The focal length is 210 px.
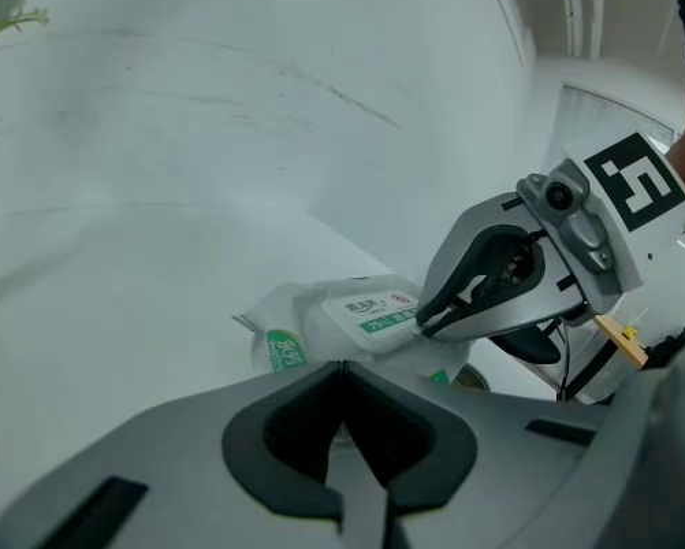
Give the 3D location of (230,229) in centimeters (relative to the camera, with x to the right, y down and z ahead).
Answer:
(-19.7, -7.8, 33.2)

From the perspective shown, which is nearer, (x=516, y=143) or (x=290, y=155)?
(x=290, y=155)

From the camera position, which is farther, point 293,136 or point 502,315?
point 293,136

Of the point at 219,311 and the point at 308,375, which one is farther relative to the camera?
the point at 219,311

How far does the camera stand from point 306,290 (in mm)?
159

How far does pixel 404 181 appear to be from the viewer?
766 millimetres

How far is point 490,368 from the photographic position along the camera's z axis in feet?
0.665

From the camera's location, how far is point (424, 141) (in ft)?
2.327

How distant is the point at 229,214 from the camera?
38.5 centimetres

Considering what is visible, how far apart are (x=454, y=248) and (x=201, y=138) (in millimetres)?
475

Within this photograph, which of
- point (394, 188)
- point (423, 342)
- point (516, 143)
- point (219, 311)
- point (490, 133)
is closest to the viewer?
point (423, 342)

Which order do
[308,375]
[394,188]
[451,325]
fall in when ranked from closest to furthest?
[308,375] → [451,325] → [394,188]

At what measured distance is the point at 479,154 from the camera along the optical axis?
3.423 feet

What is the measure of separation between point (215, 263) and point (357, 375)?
0.234 m

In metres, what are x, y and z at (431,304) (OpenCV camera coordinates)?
(0.056, 0.019, 0.124)

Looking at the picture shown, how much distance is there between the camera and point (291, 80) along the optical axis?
0.346 meters

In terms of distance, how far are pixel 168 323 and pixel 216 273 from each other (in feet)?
0.298

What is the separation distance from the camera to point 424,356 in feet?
0.466

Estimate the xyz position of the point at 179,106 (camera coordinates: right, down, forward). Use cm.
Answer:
(-30.7, -31.1, 25.7)

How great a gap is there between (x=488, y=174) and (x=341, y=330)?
1.771m

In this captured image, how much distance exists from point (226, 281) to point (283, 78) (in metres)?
0.450

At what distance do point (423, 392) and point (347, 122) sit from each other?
624 millimetres

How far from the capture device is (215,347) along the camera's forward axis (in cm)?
14.8
